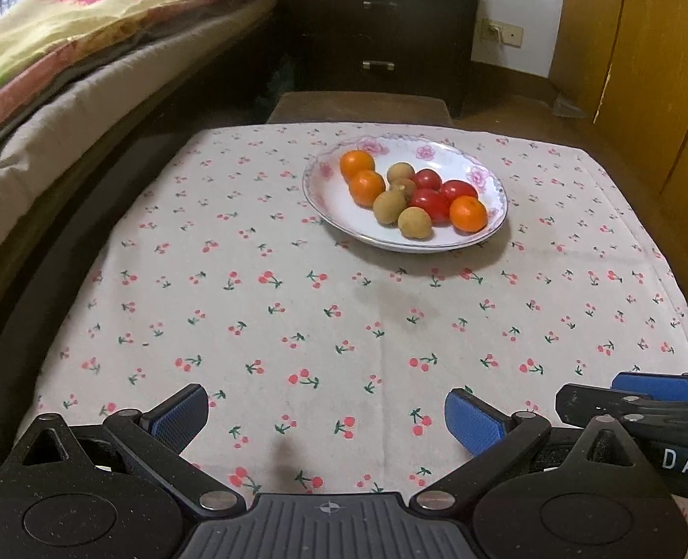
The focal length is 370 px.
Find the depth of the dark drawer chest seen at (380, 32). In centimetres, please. 89.5 cm
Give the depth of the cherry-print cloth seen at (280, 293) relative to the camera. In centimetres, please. 27.5 cm
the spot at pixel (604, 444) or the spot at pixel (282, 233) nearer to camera The spot at pixel (604, 444)
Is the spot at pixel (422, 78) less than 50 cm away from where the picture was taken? No
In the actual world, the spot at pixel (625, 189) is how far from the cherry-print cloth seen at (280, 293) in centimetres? 105.1 cm
